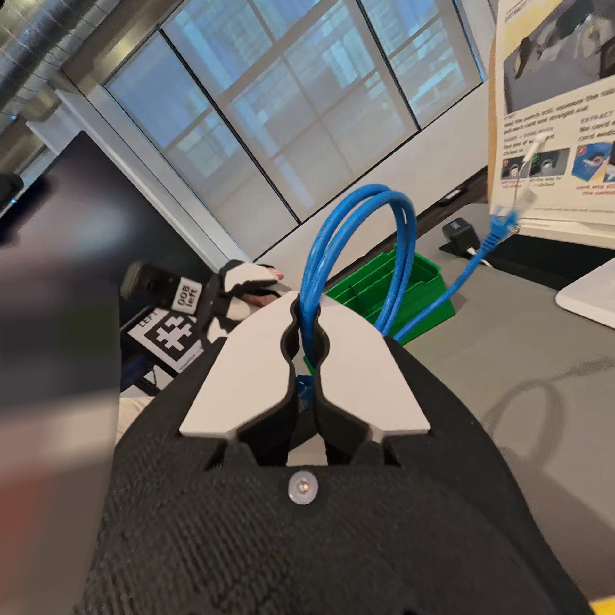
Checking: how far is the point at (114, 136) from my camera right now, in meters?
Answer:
About 2.341 m.
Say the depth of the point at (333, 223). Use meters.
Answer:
About 0.115 m.
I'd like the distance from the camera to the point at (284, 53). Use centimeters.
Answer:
About 237.2 cm.
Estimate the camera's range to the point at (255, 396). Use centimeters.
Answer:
About 7.3 cm.
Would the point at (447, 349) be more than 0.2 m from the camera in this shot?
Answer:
Yep.
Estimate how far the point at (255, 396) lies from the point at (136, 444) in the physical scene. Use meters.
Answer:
About 0.029 m.
